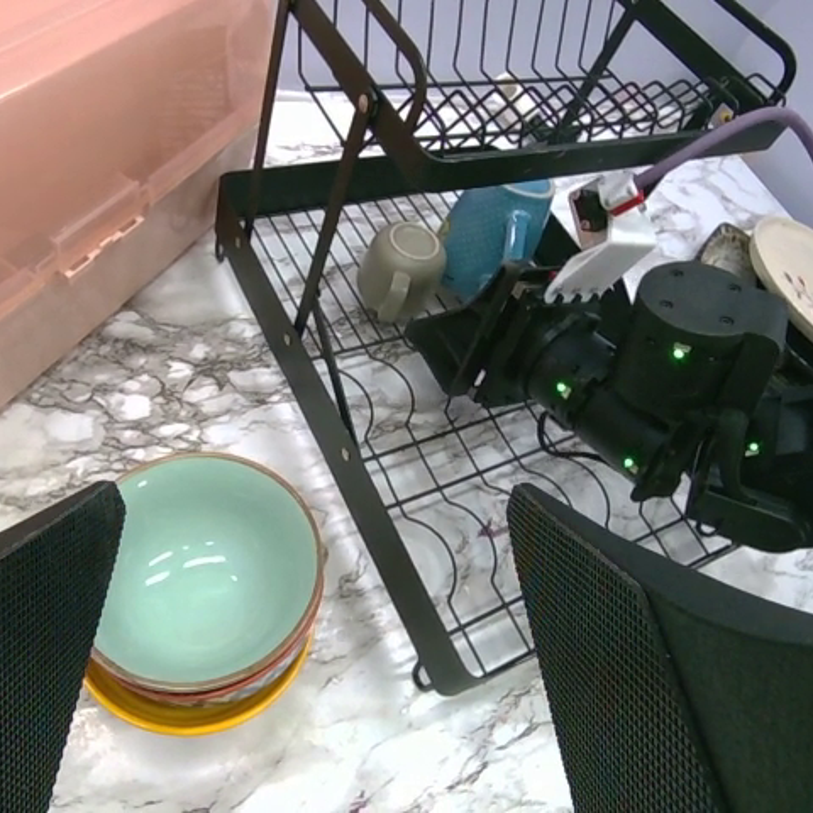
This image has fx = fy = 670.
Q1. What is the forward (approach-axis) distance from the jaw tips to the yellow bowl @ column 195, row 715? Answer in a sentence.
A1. The yellow bowl @ column 195, row 715 lies ahead of the gripper tips, along the gripper axis, by 0.8 centimeters.

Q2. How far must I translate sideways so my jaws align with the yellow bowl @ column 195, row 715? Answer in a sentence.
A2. In the left-right direction, the yellow bowl @ column 195, row 715 is displaced from the claw by 6.2 centimeters to the left.

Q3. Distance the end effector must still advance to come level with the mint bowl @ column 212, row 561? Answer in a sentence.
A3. The approach depth from the fingertips to the mint bowl @ column 212, row 561 is about 7.7 centimeters.

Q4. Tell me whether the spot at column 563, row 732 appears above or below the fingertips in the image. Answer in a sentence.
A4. In the image, the spot at column 563, row 732 is below the fingertips.

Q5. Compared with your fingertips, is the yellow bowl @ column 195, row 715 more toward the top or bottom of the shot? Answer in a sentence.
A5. The yellow bowl @ column 195, row 715 is closer to the bottom edge than the fingertips.

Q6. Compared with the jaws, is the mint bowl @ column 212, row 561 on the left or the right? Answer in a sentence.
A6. Relative to my fingers, the mint bowl @ column 212, row 561 is on my left.

